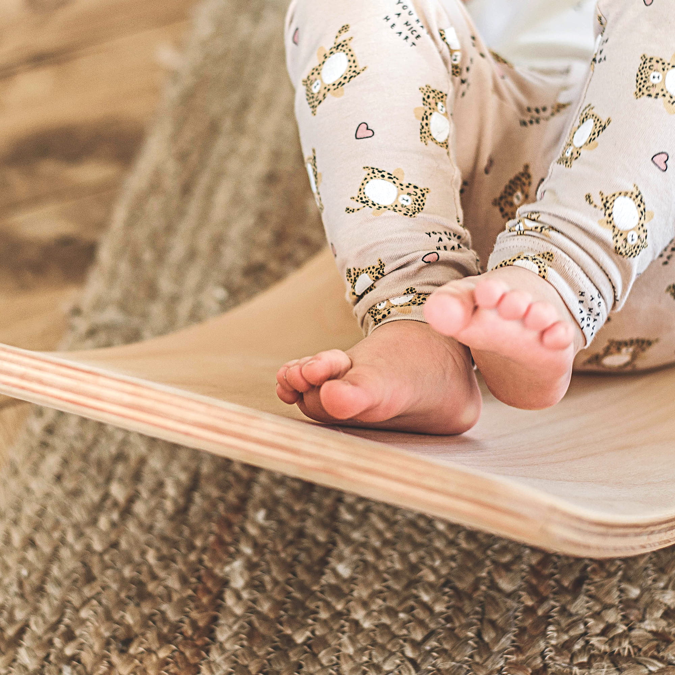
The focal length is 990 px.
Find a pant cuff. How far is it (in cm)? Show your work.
Position in the image: (555, 274)
Edge pixels: (502, 233), (606, 319)
Size in pixels = sqrt((606 - 502)**2 + (319 - 233)**2) = 135 px
True size ~ 6.7 cm
Distance from the camera = focal length * true size / size in pixels = 990 * 6.7 / 135 = 49.1 cm
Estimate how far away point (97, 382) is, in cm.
39.9
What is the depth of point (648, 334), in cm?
58.6
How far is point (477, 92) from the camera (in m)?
0.59
